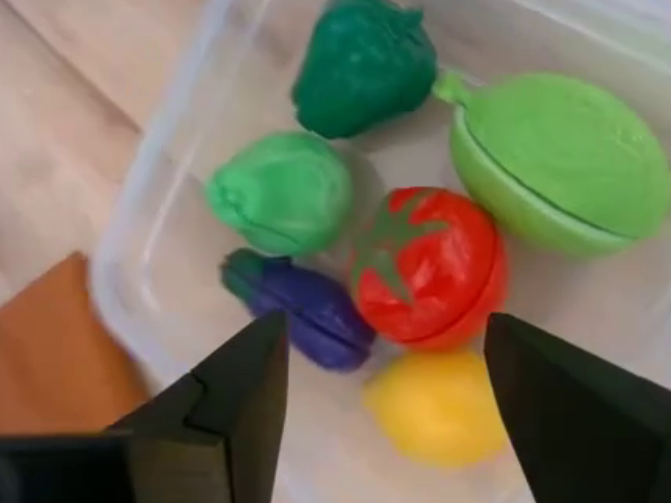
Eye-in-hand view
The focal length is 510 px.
how far between the spot at pixel (77, 155) and the spot at pixel (471, 146)
[mm] Answer in a sentence. I get 231mm.
Looking at this photo, what's the depth of the spot at pixel (471, 146) (mm)? Tell me briefly. 159mm from the camera.
Distance to the spot at pixel (400, 500) exceeds distance to the spot at pixel (384, 54) by how much (mm)? Answer in a sentence. I'd say 51mm.
Determine the distance from the spot at pixel (85, 282) to the spot at pixel (377, 61). [mm] Answer in a sentence. I'd say 202mm.
I'd like the distance from the camera to the spot at pixel (151, 30). [mm] Answer in a sentence. The camera is 264mm from the spot at pixel (151, 30).
checking depth order, the spot at pixel (377, 61) or the spot at pixel (77, 155) nearer the camera? Tell me briefly. the spot at pixel (377, 61)
Can you tell how far the spot at pixel (85, 282) is from the camera (mm)? Tell me briefly. Approximately 277mm.
